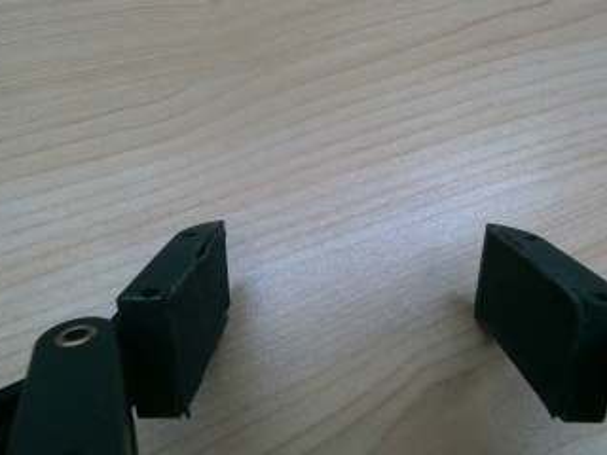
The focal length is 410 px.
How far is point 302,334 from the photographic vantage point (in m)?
0.102

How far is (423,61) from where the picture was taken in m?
0.152

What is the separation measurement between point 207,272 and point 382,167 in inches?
2.74

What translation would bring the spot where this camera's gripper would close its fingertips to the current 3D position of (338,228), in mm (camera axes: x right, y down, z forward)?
(-2, -7, 4)

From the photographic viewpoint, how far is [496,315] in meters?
0.085

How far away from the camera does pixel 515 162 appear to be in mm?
128

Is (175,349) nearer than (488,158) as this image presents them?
Yes

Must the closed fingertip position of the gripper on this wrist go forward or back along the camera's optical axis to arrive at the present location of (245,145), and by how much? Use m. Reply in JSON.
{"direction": "forward", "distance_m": 0.020}

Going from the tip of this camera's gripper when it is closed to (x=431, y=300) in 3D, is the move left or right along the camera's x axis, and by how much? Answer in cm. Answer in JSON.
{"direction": "right", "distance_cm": 2.1}

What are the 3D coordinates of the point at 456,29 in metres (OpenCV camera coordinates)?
(0.061, -0.079, 0.162)

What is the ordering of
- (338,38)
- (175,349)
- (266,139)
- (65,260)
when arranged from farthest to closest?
(338,38), (266,139), (65,260), (175,349)

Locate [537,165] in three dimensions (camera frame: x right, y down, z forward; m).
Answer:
(0.074, -0.019, 0.127)

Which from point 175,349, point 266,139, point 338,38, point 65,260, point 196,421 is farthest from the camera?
point 338,38

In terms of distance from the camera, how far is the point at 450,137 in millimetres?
133

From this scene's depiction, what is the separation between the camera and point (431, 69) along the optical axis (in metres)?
0.150

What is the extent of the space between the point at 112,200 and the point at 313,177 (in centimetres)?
6.0

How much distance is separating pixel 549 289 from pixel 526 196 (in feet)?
0.206

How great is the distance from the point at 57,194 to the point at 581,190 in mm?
158

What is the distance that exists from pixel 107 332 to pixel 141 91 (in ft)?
0.353

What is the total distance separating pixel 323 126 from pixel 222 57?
0.168ft

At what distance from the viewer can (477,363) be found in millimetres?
97

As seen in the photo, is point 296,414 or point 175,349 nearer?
point 175,349

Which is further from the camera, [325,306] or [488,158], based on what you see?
[488,158]

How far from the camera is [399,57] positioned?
154 millimetres

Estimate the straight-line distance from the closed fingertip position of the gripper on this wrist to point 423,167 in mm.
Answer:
39

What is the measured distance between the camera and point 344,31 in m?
0.162

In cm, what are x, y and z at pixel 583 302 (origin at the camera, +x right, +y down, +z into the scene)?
(4.3, 1.1, 6.1)
